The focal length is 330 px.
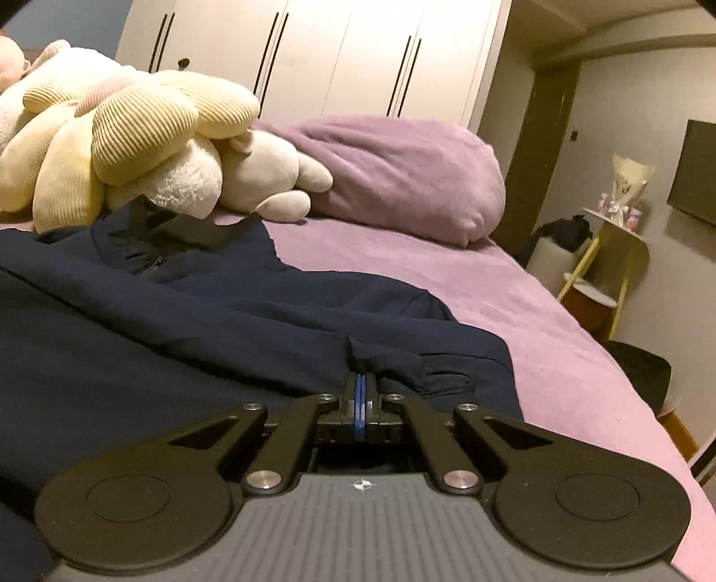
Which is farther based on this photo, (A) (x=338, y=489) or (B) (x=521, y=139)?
(B) (x=521, y=139)

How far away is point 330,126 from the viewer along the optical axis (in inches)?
24.55

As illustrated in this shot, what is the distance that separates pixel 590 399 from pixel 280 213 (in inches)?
18.67

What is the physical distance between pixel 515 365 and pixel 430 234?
0.355 metres

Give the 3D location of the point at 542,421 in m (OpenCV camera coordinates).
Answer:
(0.136, 0.090, 0.217)

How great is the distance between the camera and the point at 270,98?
1.613 metres

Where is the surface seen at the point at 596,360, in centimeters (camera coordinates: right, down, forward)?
(28.2, 6.9, 32.9)

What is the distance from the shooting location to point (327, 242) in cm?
45.5

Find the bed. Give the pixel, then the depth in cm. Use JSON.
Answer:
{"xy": [448, 278], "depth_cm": 43.3}

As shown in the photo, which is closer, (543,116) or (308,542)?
(308,542)

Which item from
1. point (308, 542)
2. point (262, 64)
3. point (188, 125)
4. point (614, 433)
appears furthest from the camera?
point (262, 64)

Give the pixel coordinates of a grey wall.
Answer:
[627,112]

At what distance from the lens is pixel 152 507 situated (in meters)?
0.041

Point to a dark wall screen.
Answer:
[694, 170]

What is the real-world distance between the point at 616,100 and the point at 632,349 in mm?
1834

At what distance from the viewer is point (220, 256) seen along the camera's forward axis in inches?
11.26

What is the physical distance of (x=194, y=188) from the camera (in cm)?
36.2

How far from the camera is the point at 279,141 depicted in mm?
510

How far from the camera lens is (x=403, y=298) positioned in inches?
10.67

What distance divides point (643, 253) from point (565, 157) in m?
1.295

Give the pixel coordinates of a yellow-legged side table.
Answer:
[634, 239]
